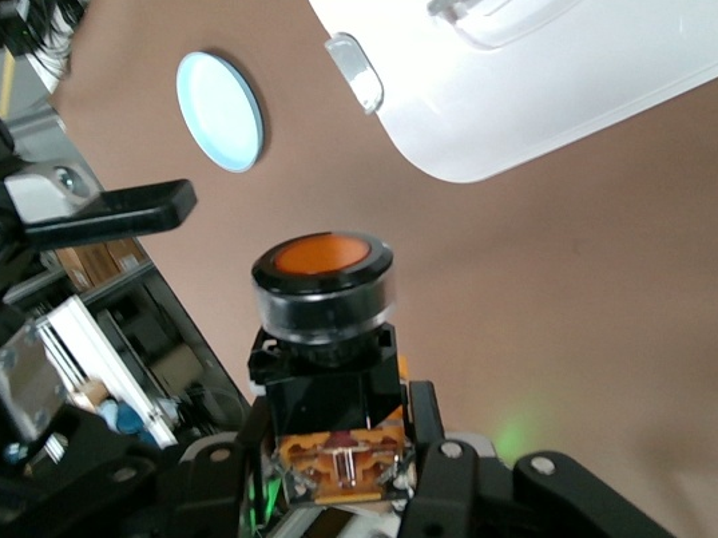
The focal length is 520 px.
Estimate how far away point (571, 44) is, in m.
0.306
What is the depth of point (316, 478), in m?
0.136
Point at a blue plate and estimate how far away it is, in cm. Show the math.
Location: (219, 106)
Endpoints: (192, 52), (249, 167)
Span in the image = sqrt((249 - 192)^2 + (167 - 52)^2) = 128 px
Real span ≈ 18.6 cm
Depth = focal length * real span / span in the image = 520 * 18.6 / 128 = 75.6 cm
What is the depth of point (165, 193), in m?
0.258
